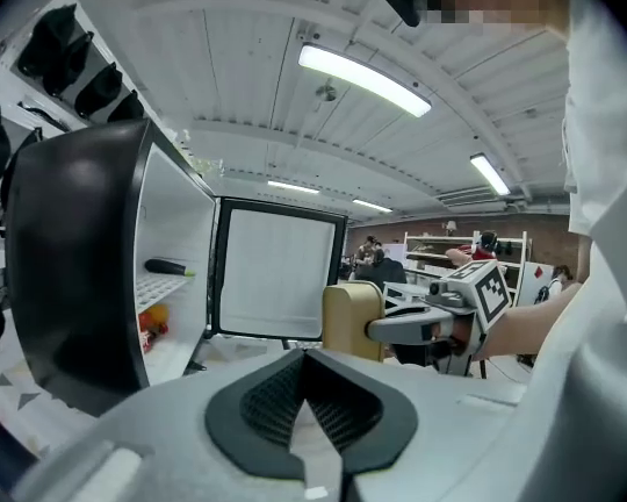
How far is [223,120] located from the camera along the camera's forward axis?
2.186 metres

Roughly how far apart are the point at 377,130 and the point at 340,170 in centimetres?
133.7

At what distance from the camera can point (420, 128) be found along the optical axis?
1.897m

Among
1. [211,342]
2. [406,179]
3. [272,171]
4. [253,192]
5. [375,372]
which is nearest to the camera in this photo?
[375,372]

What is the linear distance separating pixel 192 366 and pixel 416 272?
4.724m

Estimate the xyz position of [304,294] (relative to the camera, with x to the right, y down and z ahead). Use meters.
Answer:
(-0.029, 0.148, 0.583)

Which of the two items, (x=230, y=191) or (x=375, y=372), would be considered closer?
(x=375, y=372)

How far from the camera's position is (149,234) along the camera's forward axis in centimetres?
42.3

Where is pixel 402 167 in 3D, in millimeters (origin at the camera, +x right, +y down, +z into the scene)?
(1724, -1627, 3104)

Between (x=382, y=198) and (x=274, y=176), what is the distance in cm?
280.4

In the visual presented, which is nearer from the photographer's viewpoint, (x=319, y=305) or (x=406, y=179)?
(x=319, y=305)

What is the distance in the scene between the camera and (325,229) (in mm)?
587

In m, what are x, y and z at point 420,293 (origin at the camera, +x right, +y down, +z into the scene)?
(1.467, 0.556, 2.157)

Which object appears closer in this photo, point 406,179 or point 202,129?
point 202,129

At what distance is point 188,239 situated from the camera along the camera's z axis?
477 mm

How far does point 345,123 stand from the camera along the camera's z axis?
2.189 meters

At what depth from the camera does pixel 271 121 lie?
89.74 inches

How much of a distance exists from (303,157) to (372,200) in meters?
2.315

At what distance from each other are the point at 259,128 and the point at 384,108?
5.970ft

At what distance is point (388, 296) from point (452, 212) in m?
2.925

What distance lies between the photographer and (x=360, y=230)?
5.092m

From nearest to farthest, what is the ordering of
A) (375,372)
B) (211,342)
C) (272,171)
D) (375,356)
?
(375,372), (375,356), (211,342), (272,171)

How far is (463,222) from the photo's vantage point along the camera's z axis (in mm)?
3353
